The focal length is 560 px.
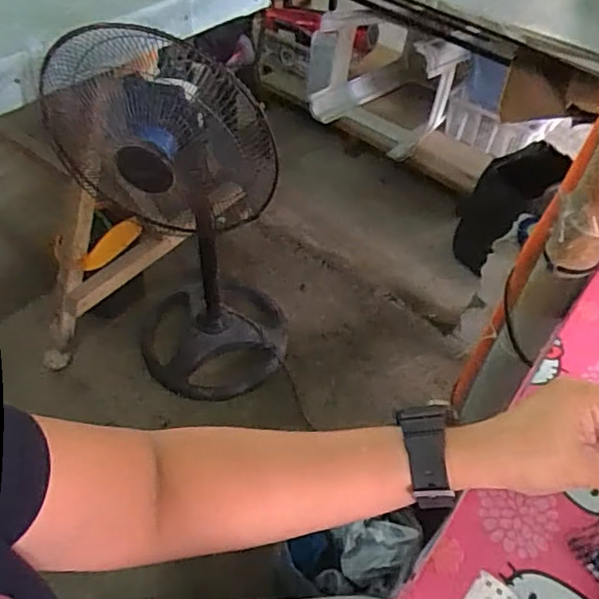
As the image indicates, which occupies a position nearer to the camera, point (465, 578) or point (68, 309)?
point (465, 578)

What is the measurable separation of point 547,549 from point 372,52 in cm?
207.5

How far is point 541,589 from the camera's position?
419 millimetres

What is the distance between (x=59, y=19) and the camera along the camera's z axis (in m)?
1.017

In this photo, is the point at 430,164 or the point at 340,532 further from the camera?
the point at 430,164

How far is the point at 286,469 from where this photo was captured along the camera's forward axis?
0.359 metres

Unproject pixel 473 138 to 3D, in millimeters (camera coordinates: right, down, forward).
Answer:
(646, -596, 2083)

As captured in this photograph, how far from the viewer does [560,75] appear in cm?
141.8

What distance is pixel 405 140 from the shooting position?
2006 mm

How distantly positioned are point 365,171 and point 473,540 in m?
1.736

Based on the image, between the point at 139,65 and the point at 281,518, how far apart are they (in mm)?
796

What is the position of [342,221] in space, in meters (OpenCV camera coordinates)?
(0.146, -0.269, 1.933)

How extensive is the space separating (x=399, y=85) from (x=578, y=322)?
6.076 ft

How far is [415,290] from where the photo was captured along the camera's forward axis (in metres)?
1.737

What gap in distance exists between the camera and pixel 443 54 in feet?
5.711

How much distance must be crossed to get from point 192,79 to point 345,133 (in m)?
1.241

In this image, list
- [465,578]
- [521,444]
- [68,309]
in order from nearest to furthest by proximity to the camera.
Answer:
[521,444]
[465,578]
[68,309]

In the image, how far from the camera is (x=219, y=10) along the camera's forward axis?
3.824ft

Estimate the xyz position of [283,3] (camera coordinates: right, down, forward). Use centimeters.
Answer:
(-7.5, -137.0, 260.5)

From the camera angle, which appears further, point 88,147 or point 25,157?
point 25,157

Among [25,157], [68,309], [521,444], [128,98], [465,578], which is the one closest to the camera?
[521,444]

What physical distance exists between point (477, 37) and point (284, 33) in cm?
91.4

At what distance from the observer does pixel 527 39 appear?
138.5 centimetres
